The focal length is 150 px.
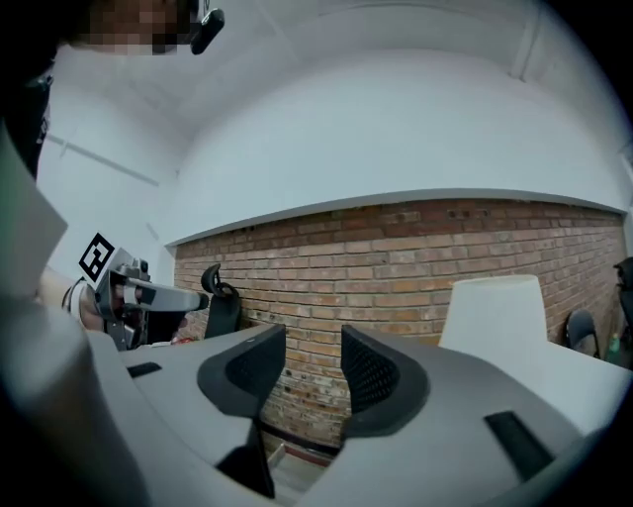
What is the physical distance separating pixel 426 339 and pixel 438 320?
0.092m

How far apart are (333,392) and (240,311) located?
60.6 cm

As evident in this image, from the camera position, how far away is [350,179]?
56.7cm

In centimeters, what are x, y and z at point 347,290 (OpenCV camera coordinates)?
(15.0, 16.8, 64.8)

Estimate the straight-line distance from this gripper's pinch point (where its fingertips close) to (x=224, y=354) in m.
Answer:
0.065

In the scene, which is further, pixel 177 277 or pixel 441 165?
pixel 177 277

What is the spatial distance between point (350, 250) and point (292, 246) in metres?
0.305

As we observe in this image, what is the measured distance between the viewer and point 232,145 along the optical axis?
979 millimetres

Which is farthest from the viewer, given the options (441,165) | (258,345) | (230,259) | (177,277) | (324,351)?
(177,277)

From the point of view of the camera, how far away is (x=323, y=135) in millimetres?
653

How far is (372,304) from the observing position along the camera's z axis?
23.60 inches

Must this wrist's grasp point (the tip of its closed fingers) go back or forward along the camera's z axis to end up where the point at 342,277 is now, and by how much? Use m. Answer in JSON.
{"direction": "forward", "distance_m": 0.560}

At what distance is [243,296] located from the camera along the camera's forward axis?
0.867 m

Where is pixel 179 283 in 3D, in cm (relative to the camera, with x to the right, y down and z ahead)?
(-140.9, 32.4, 125.4)

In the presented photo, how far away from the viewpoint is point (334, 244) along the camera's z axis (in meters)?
0.704

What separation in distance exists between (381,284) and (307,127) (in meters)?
0.911

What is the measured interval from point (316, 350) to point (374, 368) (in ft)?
2.330

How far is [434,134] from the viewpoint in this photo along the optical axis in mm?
452

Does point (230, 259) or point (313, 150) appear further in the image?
point (230, 259)

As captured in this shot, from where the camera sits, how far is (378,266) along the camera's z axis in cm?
61.6

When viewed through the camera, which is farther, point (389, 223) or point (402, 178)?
point (389, 223)

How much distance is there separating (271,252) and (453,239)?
0.903 metres

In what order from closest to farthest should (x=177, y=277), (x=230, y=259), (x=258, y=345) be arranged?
(x=258, y=345), (x=230, y=259), (x=177, y=277)

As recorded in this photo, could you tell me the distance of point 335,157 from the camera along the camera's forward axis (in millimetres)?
606

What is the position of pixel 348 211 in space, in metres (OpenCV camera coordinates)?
(0.168, -0.200, 0.702)

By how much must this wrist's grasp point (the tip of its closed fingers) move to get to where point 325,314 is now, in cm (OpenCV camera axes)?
(6.3, 23.2, 55.9)

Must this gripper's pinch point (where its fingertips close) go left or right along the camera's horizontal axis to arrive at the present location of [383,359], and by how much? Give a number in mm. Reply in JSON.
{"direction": "right", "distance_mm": 42}
